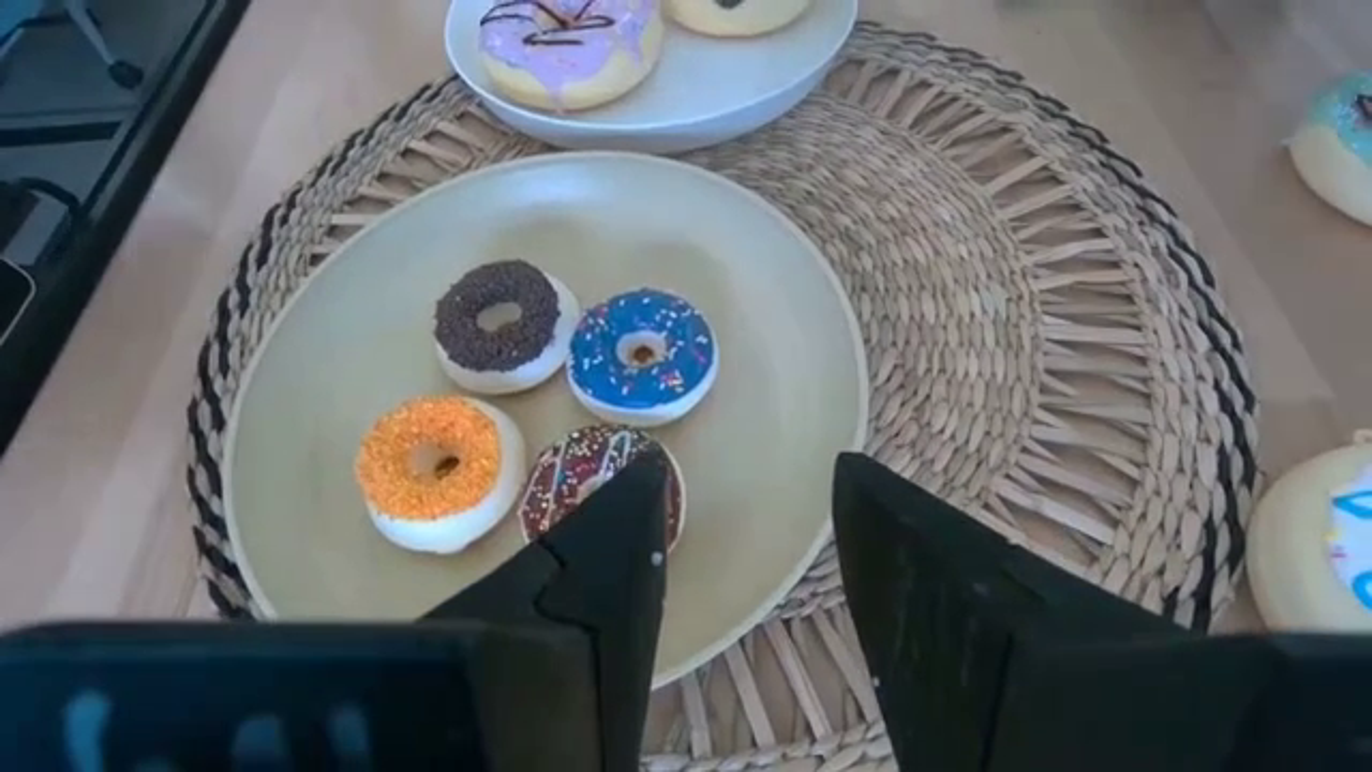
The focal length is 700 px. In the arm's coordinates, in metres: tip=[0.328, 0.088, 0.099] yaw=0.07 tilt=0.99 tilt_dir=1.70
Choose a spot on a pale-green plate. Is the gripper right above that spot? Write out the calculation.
Pale-green plate: pixel (794, 432)
Spot straight below the gripper: (758, 669)
Error right in the image ≈ 0.015 m
Error up in the image ≈ 0.068 m
Image right, in the arm's axes = (cos(yaw), sin(yaw)) = (cos(0.07), sin(0.07)) = (0.998, 0.070)
Image up, in the arm's axes = (-sin(yaw), cos(yaw)) = (-0.070, 0.998)
Move = error right × image right + error up × image up = 0.015 × (0.998, 0.070) + 0.068 × (-0.070, 0.998) = (0.010, 0.069) m
Target = tip + move = (0.328, 0.088) + (0.010, 0.069) = (0.338, 0.157) m
Distance to move = √(0.010² + 0.069²) = 0.070 m
Lined up (within 0.02 m)? 0.070 ≥ 0.02, so no
